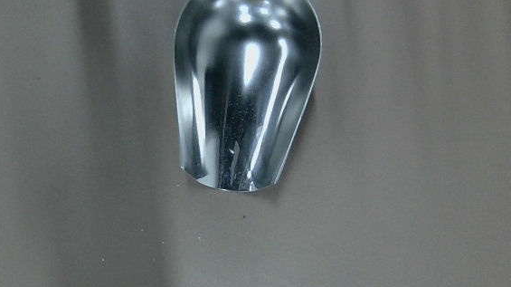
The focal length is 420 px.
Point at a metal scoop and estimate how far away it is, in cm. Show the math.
Location: (249, 30)
Opposite edges: (175, 76), (315, 76)
Apparent size = 315 - 175 = 140 px
Real size: about 9.3 cm
Depth = focal length * real size / apparent size = 420 * 9.3 / 140 = 27.9 cm
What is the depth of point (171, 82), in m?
0.312
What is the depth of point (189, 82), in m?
0.283
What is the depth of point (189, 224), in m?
0.316
